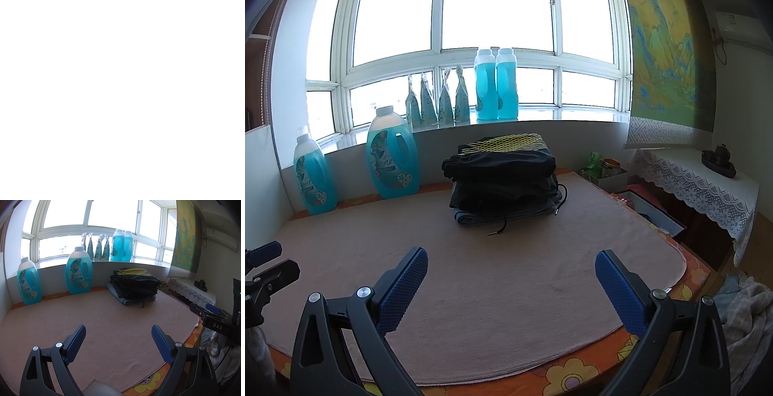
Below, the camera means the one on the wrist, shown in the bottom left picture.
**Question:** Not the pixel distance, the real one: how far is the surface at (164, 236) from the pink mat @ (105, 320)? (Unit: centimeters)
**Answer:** 217.7 centimeters.

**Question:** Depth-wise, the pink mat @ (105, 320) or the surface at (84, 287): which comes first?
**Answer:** The pink mat @ (105, 320).

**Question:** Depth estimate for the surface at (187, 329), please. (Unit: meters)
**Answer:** 0.334 meters.

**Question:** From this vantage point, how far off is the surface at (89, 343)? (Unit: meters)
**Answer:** 0.252 meters.

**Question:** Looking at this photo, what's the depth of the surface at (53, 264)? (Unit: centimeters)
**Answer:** 52.3 centimeters.

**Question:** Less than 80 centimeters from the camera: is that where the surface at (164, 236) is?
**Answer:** No.

